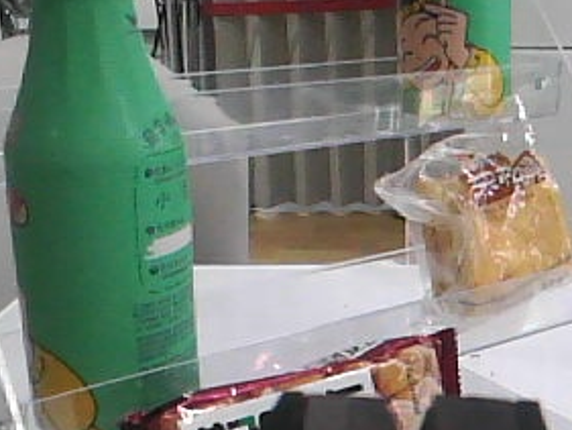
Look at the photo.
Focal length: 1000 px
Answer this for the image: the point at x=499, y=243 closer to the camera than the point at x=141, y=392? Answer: No
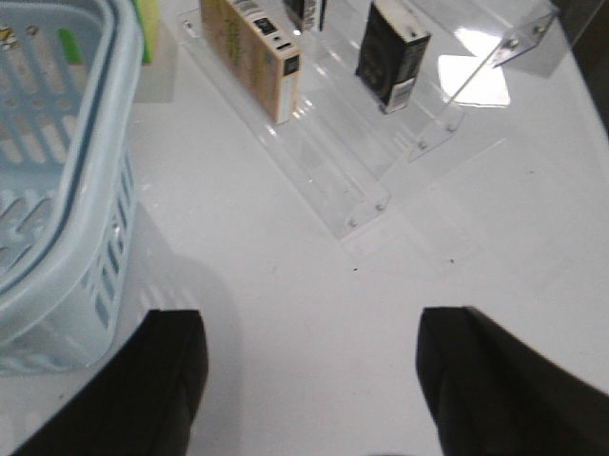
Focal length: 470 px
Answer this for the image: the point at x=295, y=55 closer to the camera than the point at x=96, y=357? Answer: No
